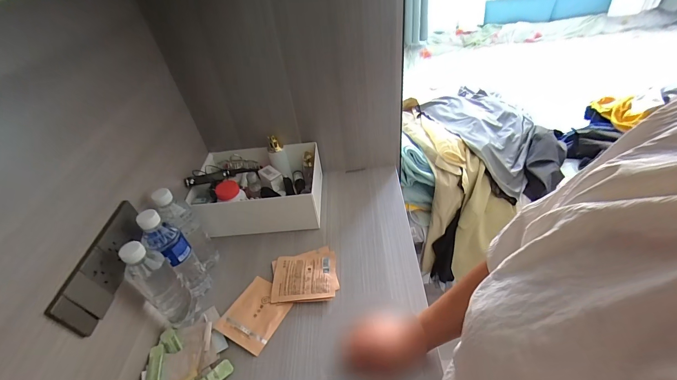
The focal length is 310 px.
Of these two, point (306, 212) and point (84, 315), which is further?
point (306, 212)

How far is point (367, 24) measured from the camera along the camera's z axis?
2.536ft

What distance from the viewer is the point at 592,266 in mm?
208

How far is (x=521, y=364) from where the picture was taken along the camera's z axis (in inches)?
8.60

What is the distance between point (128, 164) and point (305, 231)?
1.260 ft

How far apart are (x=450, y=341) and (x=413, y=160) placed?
60.5cm

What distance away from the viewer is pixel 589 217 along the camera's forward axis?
215mm

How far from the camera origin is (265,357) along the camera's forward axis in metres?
0.541

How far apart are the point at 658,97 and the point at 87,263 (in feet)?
5.492

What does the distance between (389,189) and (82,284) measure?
63.5cm

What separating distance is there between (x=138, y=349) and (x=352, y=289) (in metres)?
0.389

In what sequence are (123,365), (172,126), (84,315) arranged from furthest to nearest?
(172,126), (123,365), (84,315)

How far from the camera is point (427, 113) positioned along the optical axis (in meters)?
1.152

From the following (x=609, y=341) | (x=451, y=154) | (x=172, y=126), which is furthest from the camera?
(x=451, y=154)

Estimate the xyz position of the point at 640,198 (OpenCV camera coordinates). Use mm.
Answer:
(185, 5, 191)

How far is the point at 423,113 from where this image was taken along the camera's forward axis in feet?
3.802

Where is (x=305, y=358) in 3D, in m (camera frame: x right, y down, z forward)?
(-0.058, 0.294, 0.541)

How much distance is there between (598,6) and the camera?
1969 millimetres

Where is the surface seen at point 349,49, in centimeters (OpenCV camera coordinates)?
(3.1, -38.5, 85.4)

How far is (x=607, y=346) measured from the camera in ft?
0.593

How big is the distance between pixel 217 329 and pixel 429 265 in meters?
0.741

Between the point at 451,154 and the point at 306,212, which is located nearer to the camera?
the point at 306,212
